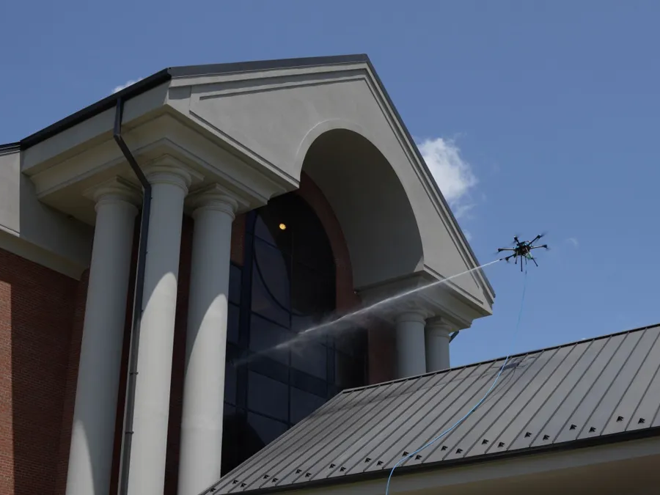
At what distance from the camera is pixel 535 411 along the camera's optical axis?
10.2 m

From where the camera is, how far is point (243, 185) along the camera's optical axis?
655 inches

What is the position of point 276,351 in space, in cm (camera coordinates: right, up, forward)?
(-113, -218, 1854)

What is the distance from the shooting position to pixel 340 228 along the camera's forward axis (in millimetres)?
22584

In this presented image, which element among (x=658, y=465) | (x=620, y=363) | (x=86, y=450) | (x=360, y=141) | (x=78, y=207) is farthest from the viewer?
(x=360, y=141)

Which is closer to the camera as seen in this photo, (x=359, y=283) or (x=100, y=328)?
(x=100, y=328)

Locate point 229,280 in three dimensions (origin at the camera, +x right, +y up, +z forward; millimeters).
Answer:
(-1971, -646, 17369)

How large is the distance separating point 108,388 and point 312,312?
6.38 meters

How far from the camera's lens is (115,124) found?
50.2 ft

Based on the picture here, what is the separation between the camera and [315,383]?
64.0ft

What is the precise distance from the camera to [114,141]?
1584 centimetres

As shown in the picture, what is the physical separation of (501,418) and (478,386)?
1878 millimetres

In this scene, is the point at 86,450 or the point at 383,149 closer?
the point at 86,450

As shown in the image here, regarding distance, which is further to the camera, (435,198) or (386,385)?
(435,198)

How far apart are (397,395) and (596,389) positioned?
4.02 meters

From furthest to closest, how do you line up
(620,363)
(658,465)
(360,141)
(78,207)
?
(360,141), (78,207), (620,363), (658,465)

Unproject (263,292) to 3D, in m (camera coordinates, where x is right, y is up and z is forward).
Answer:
(-1.40, -0.95, 18.79)

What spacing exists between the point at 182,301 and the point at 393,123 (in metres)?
7.95

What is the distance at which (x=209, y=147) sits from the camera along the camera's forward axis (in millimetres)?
15860

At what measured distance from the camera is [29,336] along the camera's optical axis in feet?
53.5

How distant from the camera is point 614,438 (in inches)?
339

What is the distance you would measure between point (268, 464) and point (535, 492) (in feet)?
13.0

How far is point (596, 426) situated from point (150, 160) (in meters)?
9.44
